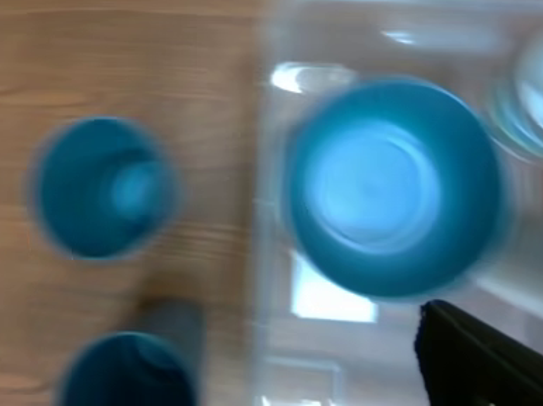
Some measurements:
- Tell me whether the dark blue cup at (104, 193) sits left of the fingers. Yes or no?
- yes
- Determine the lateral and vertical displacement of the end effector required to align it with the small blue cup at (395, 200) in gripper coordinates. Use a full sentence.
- To center the small blue cup at (395, 200) on the tool axis, the gripper moves 16.3 cm to the right and 13.9 cm down.
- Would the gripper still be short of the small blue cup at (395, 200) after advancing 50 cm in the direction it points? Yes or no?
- no
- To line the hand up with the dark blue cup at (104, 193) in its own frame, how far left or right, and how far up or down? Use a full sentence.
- The sideways and vertical offset from the gripper's axis to the dark blue cup at (104, 193) is 10.0 cm to the left and 15.3 cm down.
